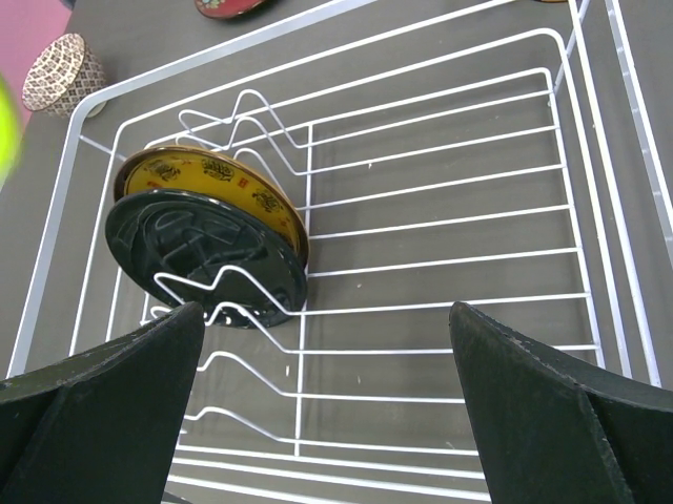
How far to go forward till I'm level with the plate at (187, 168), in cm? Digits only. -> 14.7
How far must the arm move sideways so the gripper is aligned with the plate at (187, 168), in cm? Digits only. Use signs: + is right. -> -9.8
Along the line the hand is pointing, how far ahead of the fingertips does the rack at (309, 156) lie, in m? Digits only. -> 0.233
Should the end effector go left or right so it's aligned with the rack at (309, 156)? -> left
